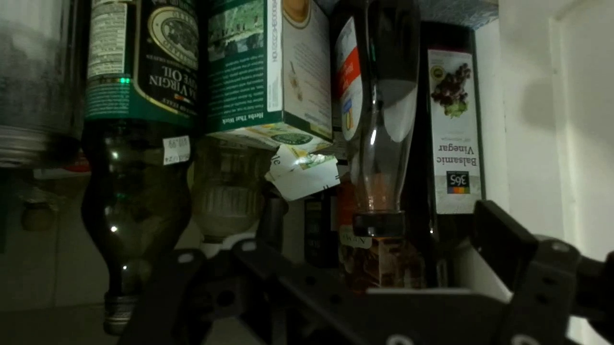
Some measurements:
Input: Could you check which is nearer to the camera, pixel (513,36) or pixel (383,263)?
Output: Closer: pixel (513,36)
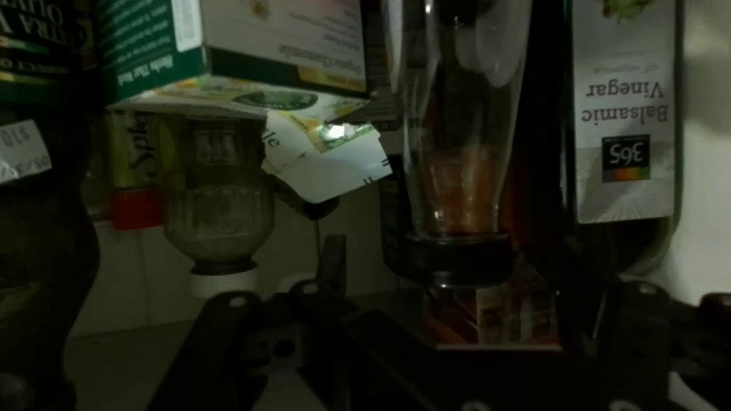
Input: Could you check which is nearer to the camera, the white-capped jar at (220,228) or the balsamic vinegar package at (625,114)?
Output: Closer: the balsamic vinegar package
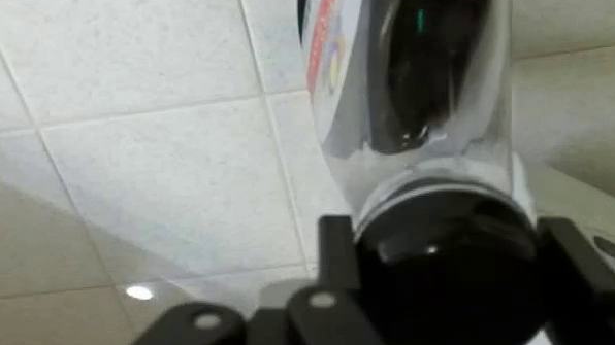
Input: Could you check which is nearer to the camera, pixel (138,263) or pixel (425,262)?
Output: Closer: pixel (425,262)
